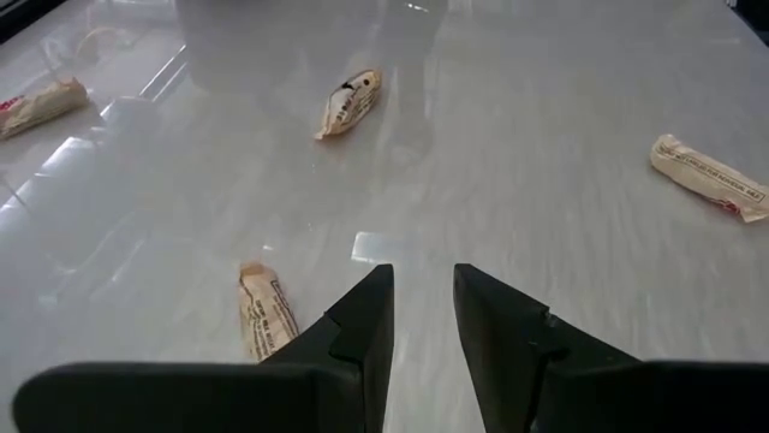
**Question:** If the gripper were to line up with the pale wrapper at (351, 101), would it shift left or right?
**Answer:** left

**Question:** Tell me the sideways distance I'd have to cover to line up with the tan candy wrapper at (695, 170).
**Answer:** right by 188 mm

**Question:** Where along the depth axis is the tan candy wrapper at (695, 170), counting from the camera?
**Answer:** about 249 mm

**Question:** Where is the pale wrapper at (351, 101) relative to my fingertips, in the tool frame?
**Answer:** left by 38 mm / up by 40 mm / forward by 206 mm

